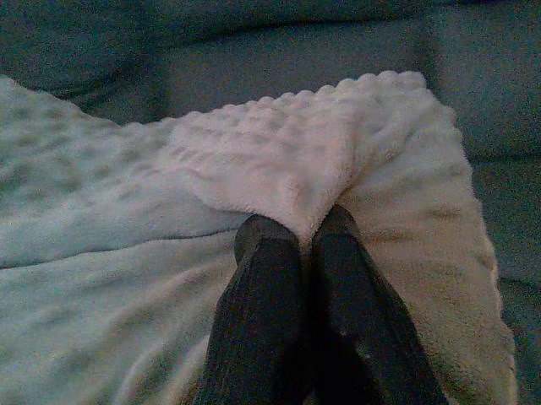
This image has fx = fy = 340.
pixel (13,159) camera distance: 150 mm
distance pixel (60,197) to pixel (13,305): 51 mm
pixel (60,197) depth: 136 mm
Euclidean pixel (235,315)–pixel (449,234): 79 mm
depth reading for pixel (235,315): 61 mm
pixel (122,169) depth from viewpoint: 154 mm
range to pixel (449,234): 108 mm
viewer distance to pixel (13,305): 97 mm
